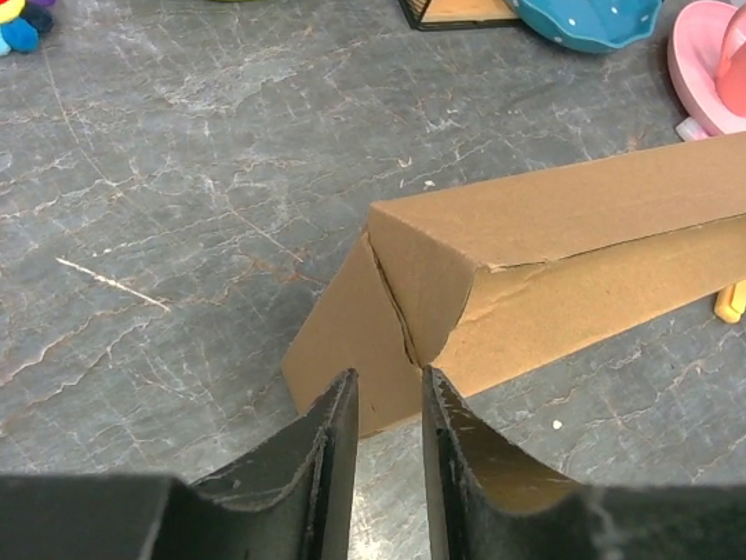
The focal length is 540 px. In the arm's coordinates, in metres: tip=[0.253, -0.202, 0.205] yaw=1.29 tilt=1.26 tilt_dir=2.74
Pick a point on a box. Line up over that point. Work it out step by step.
Box: at (643, 229)
Where the gripper would land: (280, 455)
Error right in the image: about 0.083 m
Error up in the image: about 0.054 m
Image right, in the arm's axes = (cos(yaw), sin(yaw)) = (cos(1.29), sin(1.29)) = (0.277, 0.961)
Image up, in the arm's axes = (-sin(yaw), cos(yaw)) = (-0.961, 0.277)
Move = error right * image right + error up * image up = 0.083 * (0.277, 0.961) + 0.054 * (-0.961, 0.277) = (-0.029, 0.095) m
New position = tip + move = (0.253, -0.202) + (-0.029, 0.095) = (0.224, -0.107) m
Distance to move = sqrt((-0.029)^2 + 0.095^2) = 0.099 m
Lined up already (within 0.02 m)? 0.099 >= 0.02, so no
